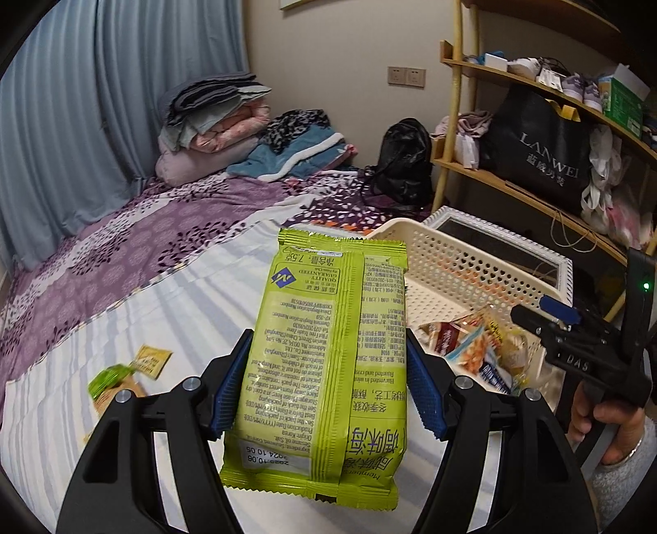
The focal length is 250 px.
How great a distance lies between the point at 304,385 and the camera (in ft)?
0.279

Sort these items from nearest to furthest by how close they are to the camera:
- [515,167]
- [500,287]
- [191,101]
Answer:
[500,287] < [515,167] < [191,101]

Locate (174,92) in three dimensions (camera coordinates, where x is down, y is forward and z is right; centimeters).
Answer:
(-86.4, 83.7, -73.7)

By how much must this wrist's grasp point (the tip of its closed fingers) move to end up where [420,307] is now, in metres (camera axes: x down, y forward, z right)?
(0.023, 0.231, 0.143)

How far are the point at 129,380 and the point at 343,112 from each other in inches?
51.12

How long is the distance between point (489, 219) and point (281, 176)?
35.35 inches

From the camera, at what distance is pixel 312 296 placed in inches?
4.28

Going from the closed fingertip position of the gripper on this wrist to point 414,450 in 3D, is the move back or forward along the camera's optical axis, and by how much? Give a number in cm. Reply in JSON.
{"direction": "forward", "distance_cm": 7.2}

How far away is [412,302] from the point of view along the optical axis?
37.1 centimetres

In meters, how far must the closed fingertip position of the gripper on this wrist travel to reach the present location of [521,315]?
0.181

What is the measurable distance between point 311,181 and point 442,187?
55.3 centimetres

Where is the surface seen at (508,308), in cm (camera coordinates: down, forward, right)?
(5.5, 28.9, 26.1)

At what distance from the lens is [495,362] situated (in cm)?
23.2

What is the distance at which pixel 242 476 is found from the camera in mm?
68

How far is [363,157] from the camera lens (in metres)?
1.161

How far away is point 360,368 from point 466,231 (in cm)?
61.0

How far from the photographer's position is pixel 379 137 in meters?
1.038

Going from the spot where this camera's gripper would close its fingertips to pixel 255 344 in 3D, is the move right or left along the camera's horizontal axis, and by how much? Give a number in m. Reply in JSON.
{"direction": "left", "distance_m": 0.028}

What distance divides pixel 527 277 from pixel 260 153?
1.244 meters

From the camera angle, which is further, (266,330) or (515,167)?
(515,167)

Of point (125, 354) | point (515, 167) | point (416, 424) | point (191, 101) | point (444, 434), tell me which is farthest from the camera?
point (191, 101)

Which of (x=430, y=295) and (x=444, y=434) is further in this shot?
(x=430, y=295)

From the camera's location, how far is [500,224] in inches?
31.57

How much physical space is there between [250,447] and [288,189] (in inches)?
38.50

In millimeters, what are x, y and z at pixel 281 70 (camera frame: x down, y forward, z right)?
(-1191, 1147, -268)

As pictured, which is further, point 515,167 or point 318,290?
point 515,167

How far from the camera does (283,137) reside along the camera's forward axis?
1.078 metres
